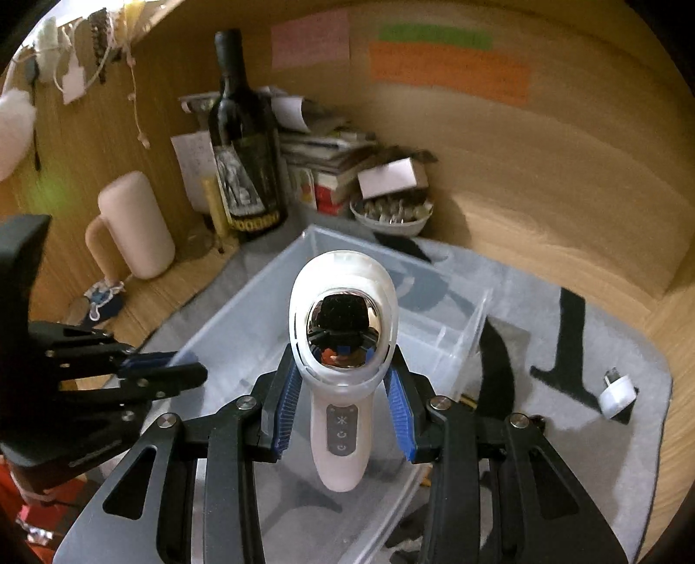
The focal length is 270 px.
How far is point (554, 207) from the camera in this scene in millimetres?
255

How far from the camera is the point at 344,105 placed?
33.0 cm

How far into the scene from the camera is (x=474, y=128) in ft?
0.850

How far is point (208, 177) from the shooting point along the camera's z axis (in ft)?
1.096

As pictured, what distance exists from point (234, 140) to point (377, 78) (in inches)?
8.27

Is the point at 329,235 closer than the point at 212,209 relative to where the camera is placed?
Yes

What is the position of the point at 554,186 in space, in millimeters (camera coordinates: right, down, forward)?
(268, -128, 240)

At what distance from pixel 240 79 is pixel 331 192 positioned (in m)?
0.178

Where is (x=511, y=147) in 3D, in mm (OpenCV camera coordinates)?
(208, -173, 247)

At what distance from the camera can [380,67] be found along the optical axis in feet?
0.865

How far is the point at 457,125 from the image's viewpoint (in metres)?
0.270

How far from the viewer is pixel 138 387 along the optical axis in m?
0.107

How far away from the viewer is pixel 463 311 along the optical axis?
19.7cm

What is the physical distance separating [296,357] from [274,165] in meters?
0.251

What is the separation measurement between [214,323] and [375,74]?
1.166 feet

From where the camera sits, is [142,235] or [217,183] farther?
[217,183]
